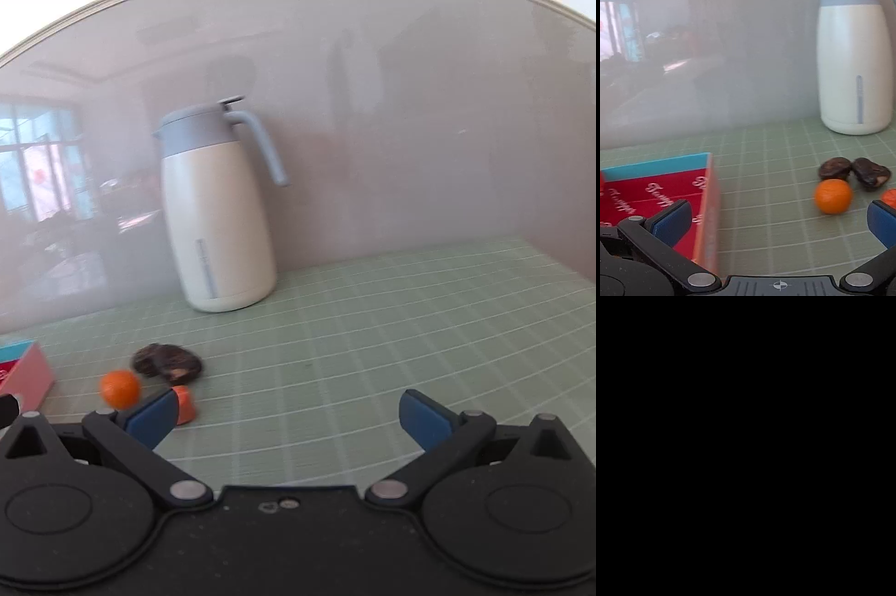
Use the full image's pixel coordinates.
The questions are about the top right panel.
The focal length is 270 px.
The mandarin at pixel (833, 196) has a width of 4.0 centimeters.
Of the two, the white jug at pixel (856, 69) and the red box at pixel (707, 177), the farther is the white jug.
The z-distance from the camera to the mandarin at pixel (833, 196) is 25.9 centimeters.
